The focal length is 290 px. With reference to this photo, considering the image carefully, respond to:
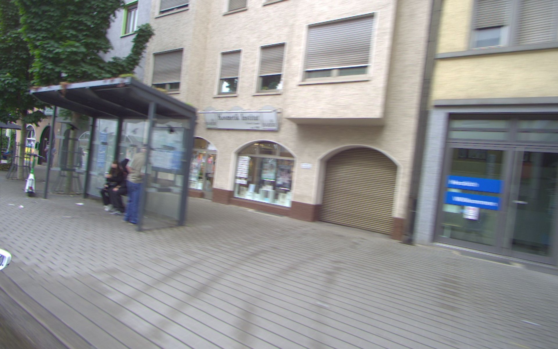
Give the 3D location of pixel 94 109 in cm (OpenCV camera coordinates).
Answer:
(-481, -181, 742)

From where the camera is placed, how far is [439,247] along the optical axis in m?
7.44

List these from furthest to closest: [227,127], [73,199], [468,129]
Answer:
[227,127] > [73,199] > [468,129]

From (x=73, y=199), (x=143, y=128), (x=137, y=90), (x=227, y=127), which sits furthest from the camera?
(x=143, y=128)

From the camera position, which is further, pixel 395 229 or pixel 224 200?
pixel 224 200

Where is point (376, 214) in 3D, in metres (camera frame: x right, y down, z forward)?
(2.97, 0.95, 8.82)

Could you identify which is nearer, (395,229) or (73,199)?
(395,229)

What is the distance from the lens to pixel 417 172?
7.82m

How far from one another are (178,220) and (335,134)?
5267 millimetres

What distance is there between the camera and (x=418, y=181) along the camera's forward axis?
7829 mm

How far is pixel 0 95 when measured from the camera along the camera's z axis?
36.0ft

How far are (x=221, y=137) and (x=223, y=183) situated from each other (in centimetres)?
178

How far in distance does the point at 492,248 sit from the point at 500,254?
0.66 ft

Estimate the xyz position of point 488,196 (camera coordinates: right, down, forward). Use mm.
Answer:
(5135, 337, 7080)

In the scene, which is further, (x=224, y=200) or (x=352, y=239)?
(x=224, y=200)

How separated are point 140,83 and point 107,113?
3189mm

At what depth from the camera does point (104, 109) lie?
7.68m

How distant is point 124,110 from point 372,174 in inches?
295

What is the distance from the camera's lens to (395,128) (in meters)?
8.09

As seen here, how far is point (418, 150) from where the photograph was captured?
778 cm

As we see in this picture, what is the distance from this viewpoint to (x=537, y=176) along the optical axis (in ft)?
30.7

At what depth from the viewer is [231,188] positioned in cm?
1124

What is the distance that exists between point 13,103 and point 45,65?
4175 millimetres
